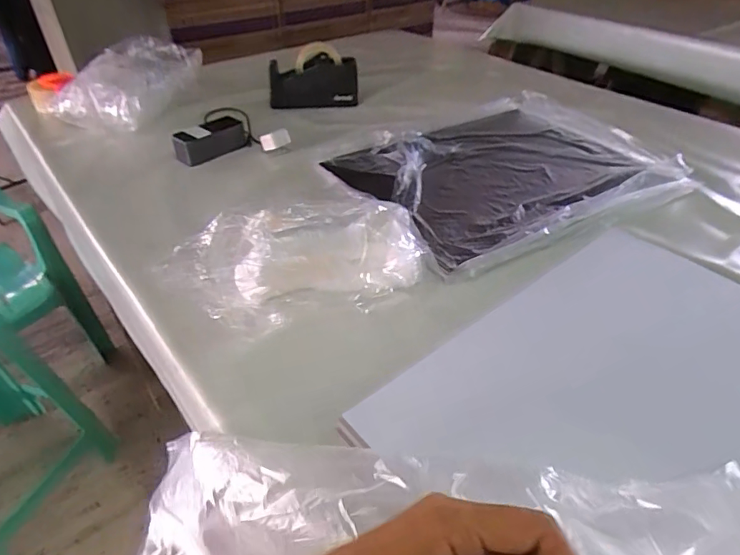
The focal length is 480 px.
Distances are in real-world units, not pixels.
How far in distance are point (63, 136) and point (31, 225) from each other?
638 mm

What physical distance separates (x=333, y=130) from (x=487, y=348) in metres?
0.719

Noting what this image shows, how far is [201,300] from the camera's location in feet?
1.726

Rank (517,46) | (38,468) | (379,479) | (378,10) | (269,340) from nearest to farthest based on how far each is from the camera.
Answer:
(379,479), (269,340), (38,468), (378,10), (517,46)

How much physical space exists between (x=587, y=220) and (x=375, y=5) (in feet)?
6.154

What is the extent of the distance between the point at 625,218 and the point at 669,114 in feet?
1.930

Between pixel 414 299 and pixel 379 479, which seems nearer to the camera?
pixel 379 479

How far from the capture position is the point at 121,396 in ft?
5.347

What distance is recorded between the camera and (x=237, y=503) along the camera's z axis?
363 millimetres

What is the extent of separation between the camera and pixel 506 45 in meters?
2.480

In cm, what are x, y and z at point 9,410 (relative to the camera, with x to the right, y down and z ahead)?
(-107.2, 39.5, 142.2)

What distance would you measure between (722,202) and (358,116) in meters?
0.740

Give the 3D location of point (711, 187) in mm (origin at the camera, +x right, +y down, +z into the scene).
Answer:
(597, -157, 837)

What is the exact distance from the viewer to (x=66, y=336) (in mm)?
1810

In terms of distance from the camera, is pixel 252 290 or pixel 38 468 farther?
pixel 38 468

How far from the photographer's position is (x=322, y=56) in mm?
1123

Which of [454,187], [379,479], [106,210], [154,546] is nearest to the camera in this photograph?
[379,479]

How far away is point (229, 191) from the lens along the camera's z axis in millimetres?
876

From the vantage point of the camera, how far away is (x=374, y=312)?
0.566m

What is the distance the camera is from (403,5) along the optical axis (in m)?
2.243

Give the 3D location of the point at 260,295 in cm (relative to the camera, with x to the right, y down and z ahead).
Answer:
(-13.8, 2.2, 60.1)

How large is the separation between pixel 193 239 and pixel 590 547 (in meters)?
0.432

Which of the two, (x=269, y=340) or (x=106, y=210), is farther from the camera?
(x=106, y=210)
